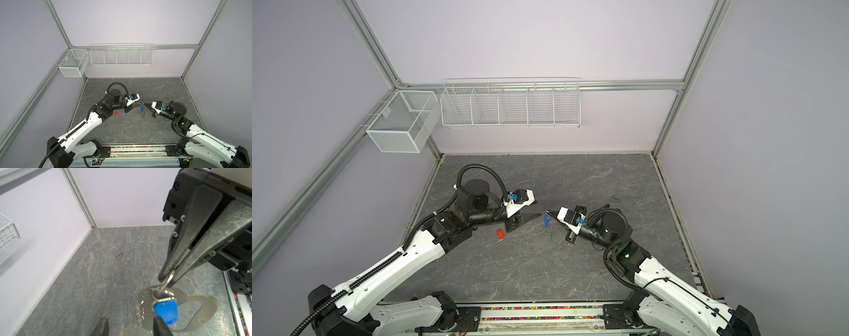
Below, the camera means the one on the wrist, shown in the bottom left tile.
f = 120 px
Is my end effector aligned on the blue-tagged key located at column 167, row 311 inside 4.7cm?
Yes.
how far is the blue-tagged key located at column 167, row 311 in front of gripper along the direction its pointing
1.3cm.
